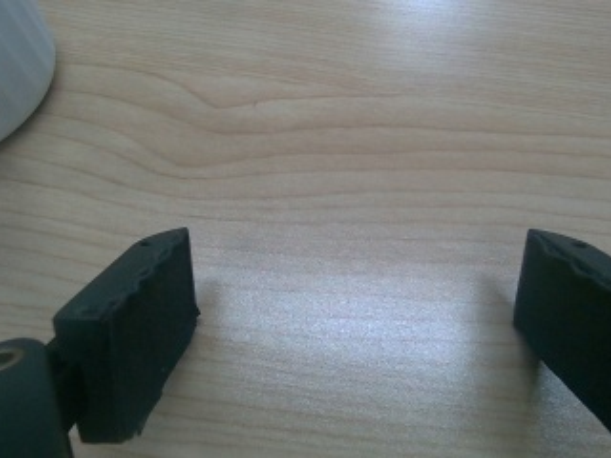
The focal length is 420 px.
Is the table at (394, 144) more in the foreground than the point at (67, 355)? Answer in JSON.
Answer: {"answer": false}
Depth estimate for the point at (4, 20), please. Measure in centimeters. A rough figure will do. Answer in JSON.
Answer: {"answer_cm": 12}
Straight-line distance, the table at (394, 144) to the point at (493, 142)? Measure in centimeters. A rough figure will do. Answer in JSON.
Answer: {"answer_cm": 3}
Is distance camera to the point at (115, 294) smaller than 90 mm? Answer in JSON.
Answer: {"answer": true}
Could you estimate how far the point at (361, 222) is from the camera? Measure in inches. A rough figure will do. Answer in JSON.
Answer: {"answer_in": 5}
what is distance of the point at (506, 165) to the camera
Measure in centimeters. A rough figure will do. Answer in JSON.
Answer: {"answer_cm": 12}
